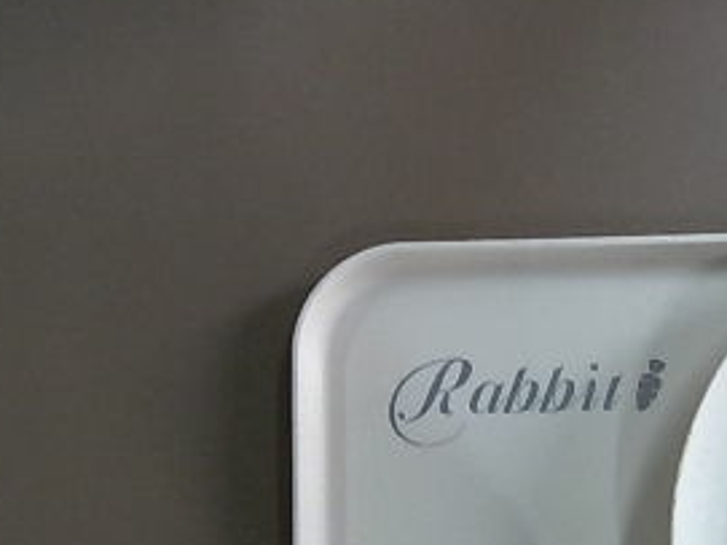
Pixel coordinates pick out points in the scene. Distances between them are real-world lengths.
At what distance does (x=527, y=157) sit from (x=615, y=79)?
0.120 ft

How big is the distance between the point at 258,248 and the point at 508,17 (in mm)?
106

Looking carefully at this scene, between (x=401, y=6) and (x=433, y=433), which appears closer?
(x=433, y=433)

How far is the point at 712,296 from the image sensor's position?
0.366 m

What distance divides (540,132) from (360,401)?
99 millimetres

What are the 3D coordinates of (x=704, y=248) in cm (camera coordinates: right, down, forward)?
(10.3, -0.7, 37.0)

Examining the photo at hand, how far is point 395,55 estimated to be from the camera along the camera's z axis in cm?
39.2

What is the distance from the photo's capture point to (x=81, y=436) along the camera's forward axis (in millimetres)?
380

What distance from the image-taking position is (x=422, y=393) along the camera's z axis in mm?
370

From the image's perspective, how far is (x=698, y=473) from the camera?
13.15 inches

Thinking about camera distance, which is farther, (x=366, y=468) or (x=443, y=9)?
(x=443, y=9)

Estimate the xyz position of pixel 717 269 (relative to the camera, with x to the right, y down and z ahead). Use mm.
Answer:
(106, -1, 368)

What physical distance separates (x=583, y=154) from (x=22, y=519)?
203mm

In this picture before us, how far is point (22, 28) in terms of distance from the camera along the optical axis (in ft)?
1.332

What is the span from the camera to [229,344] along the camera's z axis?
38.0 cm

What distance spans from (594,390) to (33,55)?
0.205 metres

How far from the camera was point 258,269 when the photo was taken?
0.384 metres

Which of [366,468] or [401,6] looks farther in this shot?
[401,6]

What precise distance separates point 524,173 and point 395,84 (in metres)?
0.049

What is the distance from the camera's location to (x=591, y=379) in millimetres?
366

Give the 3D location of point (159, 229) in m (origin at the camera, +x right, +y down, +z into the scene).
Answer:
(-0.063, -0.013, 0.390)
